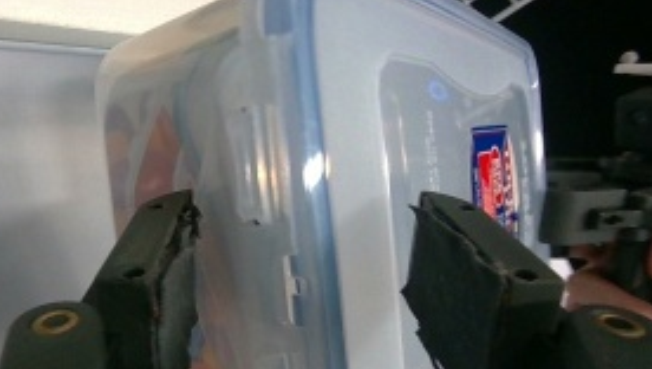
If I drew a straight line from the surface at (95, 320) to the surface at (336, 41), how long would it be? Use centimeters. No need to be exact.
6 cm
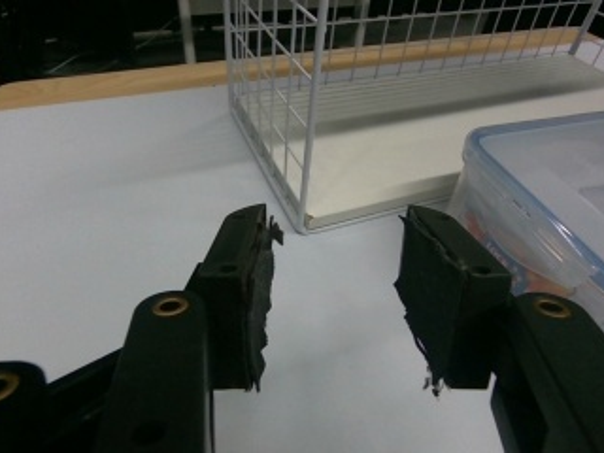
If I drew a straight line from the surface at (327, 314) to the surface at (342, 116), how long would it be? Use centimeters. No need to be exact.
18 cm
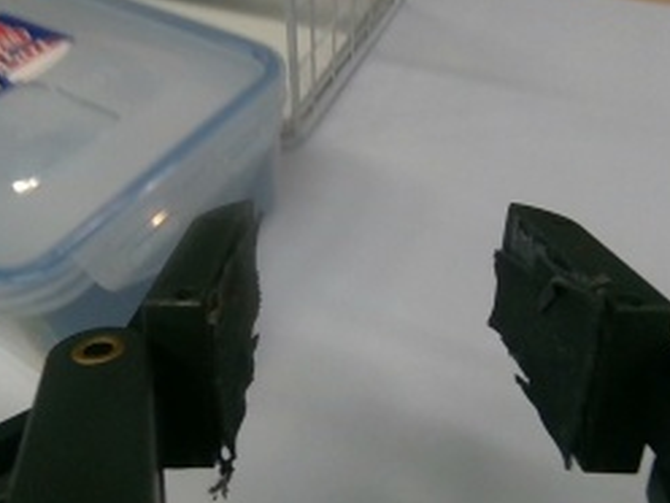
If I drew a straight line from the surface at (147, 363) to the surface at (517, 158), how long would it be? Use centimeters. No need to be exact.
23 cm
